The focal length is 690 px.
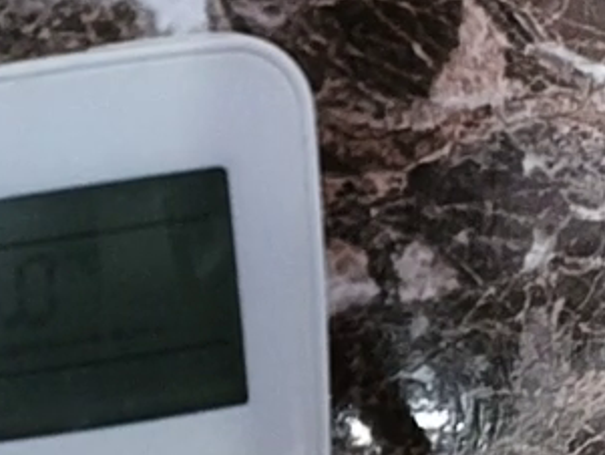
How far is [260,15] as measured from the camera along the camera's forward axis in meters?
0.079

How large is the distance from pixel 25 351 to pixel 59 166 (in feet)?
0.064

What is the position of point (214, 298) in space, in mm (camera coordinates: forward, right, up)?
(70, -9, -7)

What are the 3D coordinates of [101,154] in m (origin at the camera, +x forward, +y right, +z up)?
(0.062, -0.019, 0.007)

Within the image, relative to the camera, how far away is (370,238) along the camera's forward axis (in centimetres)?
9.1

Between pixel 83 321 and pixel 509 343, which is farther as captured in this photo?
pixel 509 343

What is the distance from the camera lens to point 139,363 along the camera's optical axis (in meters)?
0.069

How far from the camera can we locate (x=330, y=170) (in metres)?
0.086

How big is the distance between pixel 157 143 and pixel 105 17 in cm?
2.1

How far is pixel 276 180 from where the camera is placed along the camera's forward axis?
0.225 ft

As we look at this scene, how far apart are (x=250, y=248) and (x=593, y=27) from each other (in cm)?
6.3

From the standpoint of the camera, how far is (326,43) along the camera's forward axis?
0.082 meters

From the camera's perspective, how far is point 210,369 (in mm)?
72

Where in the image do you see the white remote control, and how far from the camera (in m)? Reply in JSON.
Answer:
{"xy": [101, 369], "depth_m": 0.068}

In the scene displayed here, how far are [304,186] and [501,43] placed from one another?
4.0 centimetres

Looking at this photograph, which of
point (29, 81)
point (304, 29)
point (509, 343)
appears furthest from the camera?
point (509, 343)

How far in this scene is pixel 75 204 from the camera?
63mm

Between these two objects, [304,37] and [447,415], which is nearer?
[304,37]
